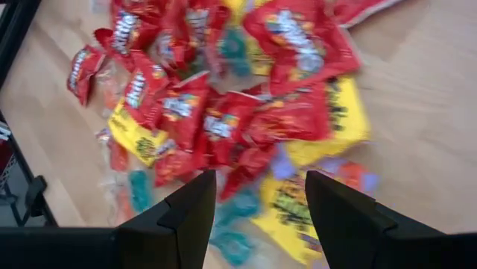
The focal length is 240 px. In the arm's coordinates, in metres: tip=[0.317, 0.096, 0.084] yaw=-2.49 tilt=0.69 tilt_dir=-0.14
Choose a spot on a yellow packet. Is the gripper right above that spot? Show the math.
Yellow packet: pixel (136, 138)
Spot straight below the gripper: (313, 172)
Error right in the picture ≈ -0.180 m
Error up in the picture ≈ 0.033 m
Picture right, in the arm's axes = (cos(yaw), sin(yaw)) = (cos(-2.49), sin(-2.49)) = (-0.795, -0.606)
Picture up, in the arm's axes = (-sin(yaw), cos(yaw)) = (0.606, -0.795)
Move = error right * picture right + error up * picture up = -0.180 * (-0.795, -0.606) + 0.033 * (0.606, -0.795) = (0.163, 0.083) m
New position = tip + move = (0.317, 0.096) + (0.163, 0.083) = (0.480, 0.179) m
Distance to move = sqrt(0.163^2 + 0.083^2) = 0.183 m
Lined up (within 0.02 m)? 0.183 >= 0.02, so no
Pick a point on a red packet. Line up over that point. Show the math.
Red packet: pixel (86, 62)
Spot straight below the gripper: (313, 172)
Error right in the picture ≈ -0.292 m
Error up in the picture ≈ 0.143 m
Picture right, in the arm's axes = (cos(yaw), sin(yaw)) = (cos(-2.49), sin(-2.49)) = (-0.795, -0.606)
Picture up, in the arm's axes = (-sin(yaw), cos(yaw)) = (0.606, -0.795)
Move = error right * picture right + error up * picture up = -0.292 * (-0.795, -0.606) + 0.143 * (0.606, -0.795) = (0.319, 0.063) m
New position = tip + move = (0.317, 0.096) + (0.319, 0.063) = (0.636, 0.159) m
Distance to move = sqrt(0.319^2 + 0.063^2) = 0.325 m
Lined up already (within 0.02 m)? 0.325 >= 0.02, so no
